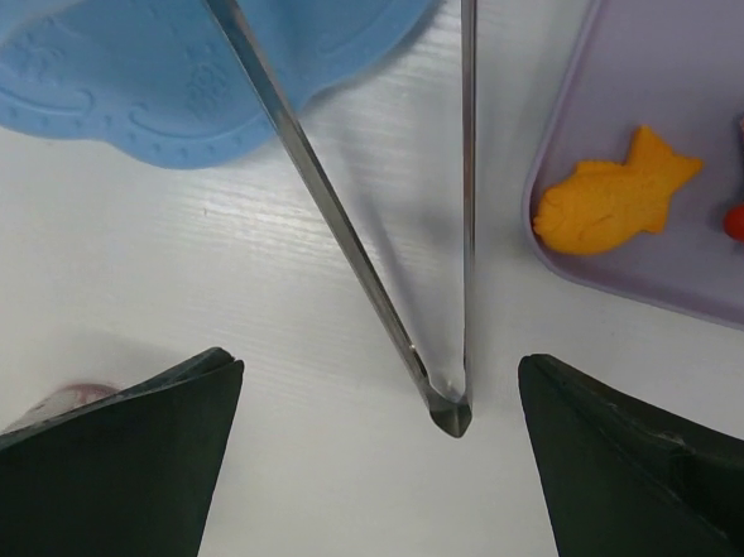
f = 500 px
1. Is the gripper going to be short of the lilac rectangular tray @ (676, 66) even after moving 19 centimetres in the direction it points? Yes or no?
No.
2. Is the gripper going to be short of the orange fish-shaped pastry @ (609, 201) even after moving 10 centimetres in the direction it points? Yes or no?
No.
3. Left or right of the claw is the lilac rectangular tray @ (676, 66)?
right
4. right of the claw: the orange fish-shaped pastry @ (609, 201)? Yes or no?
Yes.
